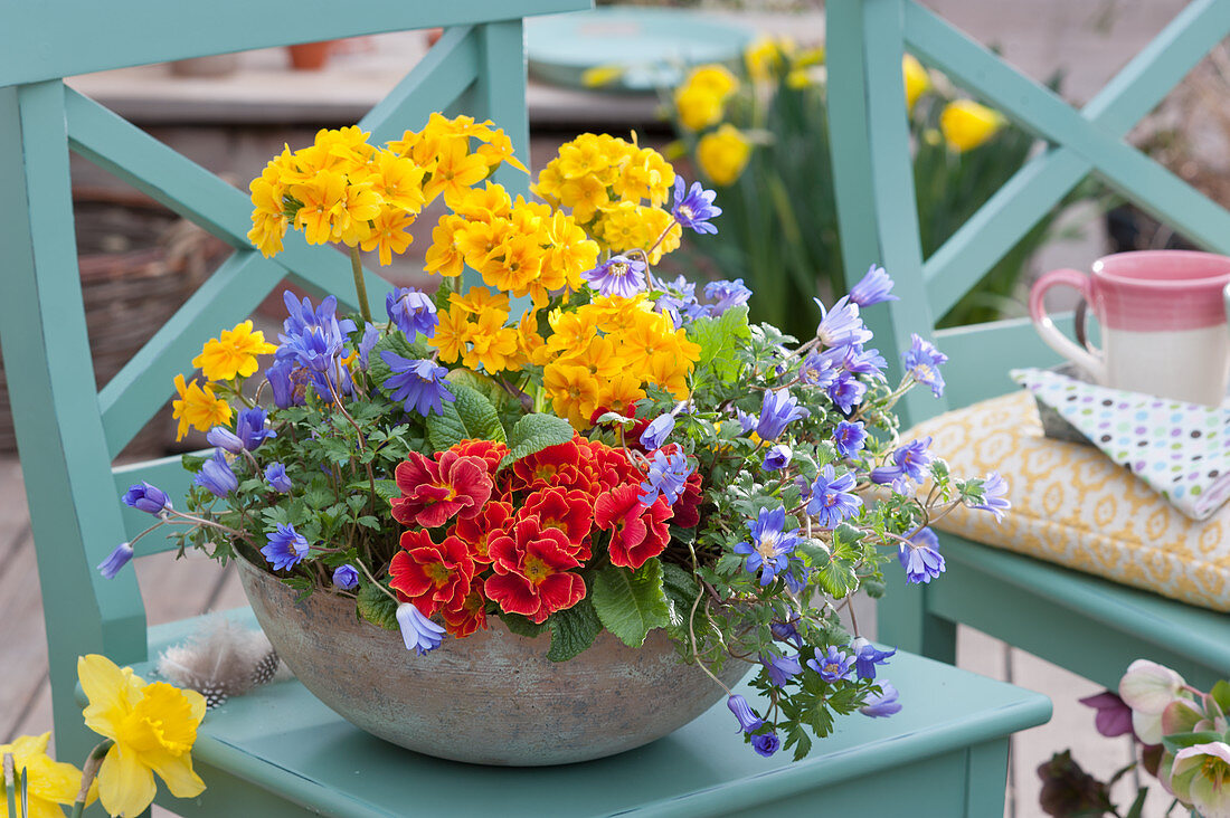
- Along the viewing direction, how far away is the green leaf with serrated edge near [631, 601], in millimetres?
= 1093
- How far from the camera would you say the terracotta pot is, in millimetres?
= 1127
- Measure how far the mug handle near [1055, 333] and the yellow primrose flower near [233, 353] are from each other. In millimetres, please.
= 695
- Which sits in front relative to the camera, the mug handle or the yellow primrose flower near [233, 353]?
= yellow primrose flower
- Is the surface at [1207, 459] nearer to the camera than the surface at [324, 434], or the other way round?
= surface at [324, 434]
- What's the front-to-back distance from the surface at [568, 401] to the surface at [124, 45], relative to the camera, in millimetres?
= 229
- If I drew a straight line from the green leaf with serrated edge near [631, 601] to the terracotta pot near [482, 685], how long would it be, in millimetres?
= 97
